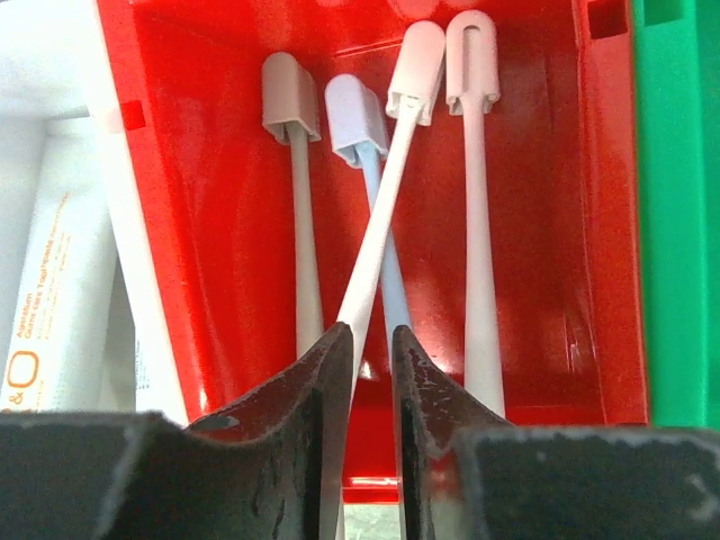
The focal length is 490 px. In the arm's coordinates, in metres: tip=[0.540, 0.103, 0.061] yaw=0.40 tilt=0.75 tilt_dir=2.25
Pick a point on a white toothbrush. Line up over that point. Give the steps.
White toothbrush: pixel (470, 34)
Where the gripper would land: (403, 299)
Offset right in the image ~ 0.024 m
Offset up in the image ~ 0.091 m
Image right, in the arm's axes = (cos(yaw), sin(yaw)) = (cos(0.40), sin(0.40)) = (0.921, 0.389)
Image up, in the arm's axes = (-sin(yaw), cos(yaw)) = (-0.389, 0.921)
Move = offset right * image right + offset up * image up = 0.024 * (0.921, 0.389) + 0.091 * (-0.389, 0.921) = (-0.013, 0.093) m
Target = tip + move = (0.540, 0.103) + (-0.013, 0.093) = (0.527, 0.196) m
Length of the move = sqrt((-0.013)**2 + 0.093**2) = 0.094 m
Lined up before moving (within 0.02 m)? 0.094 >= 0.02, so no
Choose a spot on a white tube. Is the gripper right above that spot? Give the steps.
White tube: pixel (60, 325)
Where the gripper would land: (403, 299)
Offset right in the image ~ -0.130 m
Offset up in the image ~ -0.012 m
Image right, in the arm's axes = (cos(yaw), sin(yaw)) = (cos(0.40), sin(0.40)) = (0.921, 0.389)
Image up, in the arm's axes = (-sin(yaw), cos(yaw)) = (-0.389, 0.921)
Move = offset right * image right + offset up * image up = -0.130 * (0.921, 0.389) + (-0.012) * (-0.389, 0.921) = (-0.115, -0.062) m
Target = tip + move = (0.540, 0.103) + (-0.115, -0.062) = (0.425, 0.041) m
Length of the move = sqrt((-0.115)**2 + (-0.062)**2) = 0.131 m
Lined up (within 0.02 m)? 0.131 >= 0.02, so no
